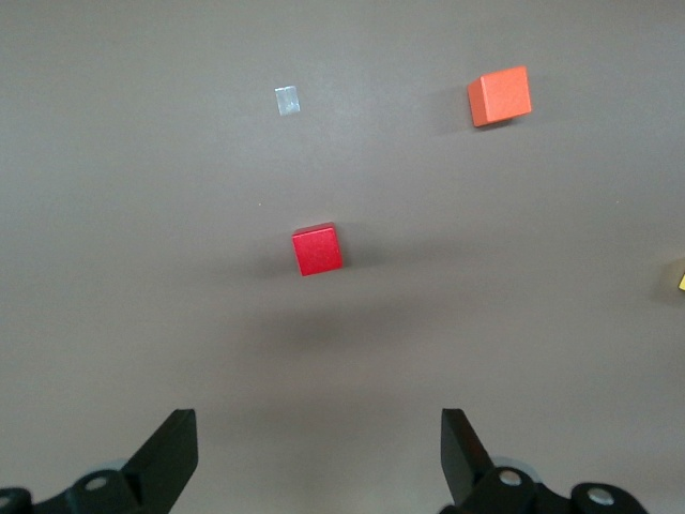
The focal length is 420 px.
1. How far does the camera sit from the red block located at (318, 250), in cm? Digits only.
48
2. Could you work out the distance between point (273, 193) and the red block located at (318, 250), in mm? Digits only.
96
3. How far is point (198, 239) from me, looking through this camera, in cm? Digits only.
52
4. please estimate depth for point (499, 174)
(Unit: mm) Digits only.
510
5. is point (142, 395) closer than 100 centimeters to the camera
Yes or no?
Yes.
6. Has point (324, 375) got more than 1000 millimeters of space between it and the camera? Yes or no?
No.
